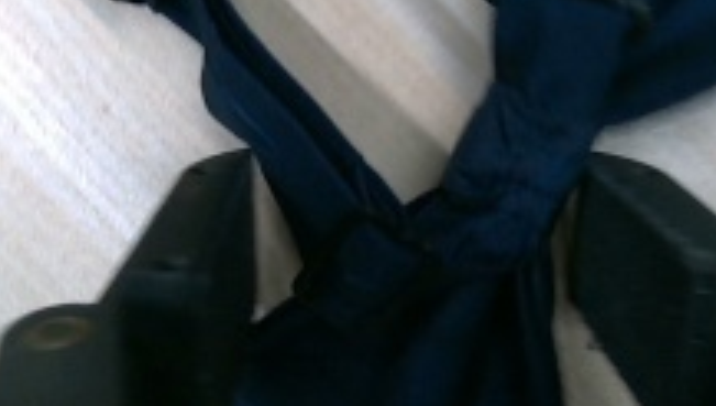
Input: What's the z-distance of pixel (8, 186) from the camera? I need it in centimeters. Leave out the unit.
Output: 11.6
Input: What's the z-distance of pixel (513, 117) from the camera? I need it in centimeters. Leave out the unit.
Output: 8.8
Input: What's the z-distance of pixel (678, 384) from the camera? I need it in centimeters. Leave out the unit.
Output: 7.3
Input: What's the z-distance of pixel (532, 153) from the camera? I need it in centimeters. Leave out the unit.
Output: 8.8
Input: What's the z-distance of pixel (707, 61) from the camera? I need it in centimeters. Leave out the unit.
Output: 9.0
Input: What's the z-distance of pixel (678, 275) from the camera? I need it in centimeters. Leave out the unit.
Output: 7.1
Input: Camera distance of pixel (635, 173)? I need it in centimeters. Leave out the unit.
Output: 8.8
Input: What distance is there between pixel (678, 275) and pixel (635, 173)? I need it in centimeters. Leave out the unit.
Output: 2.0
